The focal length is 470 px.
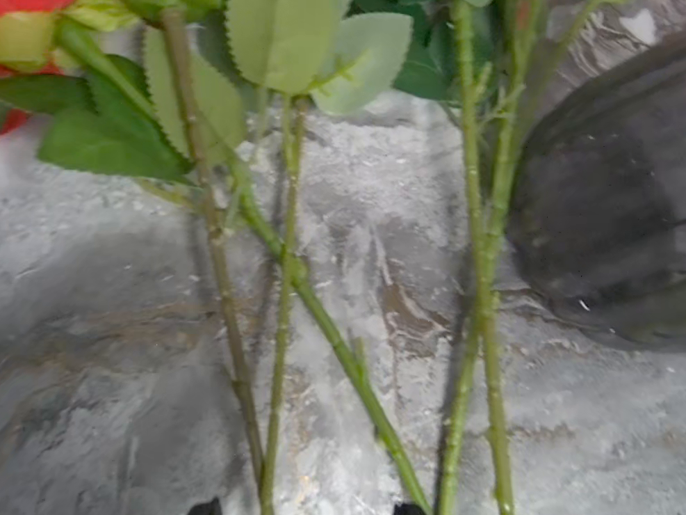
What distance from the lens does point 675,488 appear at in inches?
7.69

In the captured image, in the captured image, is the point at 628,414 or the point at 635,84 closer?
the point at 635,84

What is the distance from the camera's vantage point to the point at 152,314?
0.151 meters

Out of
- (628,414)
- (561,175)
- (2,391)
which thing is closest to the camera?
(2,391)

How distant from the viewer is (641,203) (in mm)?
148

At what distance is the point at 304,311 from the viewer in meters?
0.167

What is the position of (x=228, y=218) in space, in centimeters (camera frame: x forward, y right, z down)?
(16.5, -4.2, -1.3)

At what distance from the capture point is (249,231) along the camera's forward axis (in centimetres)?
16.8

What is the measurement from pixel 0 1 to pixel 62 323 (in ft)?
0.280

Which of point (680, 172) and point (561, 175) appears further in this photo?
point (561, 175)

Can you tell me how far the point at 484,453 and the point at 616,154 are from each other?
105 mm

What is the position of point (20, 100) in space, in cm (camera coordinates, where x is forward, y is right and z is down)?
(12.7, -9.1, -4.1)

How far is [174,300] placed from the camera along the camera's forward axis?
154 mm

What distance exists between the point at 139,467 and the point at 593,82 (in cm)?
19.4

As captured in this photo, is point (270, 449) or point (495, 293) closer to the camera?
point (270, 449)

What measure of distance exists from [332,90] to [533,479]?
0.512 feet

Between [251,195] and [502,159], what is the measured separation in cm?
9.8

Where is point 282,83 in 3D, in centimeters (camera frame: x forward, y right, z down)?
(15.9, -2.1, -5.4)

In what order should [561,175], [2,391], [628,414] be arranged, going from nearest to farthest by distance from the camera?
[2,391] → [561,175] → [628,414]

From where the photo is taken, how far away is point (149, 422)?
0.470 feet

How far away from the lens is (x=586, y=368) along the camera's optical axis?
0.645ft

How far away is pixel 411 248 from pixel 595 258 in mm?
63

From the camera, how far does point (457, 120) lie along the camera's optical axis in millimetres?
206
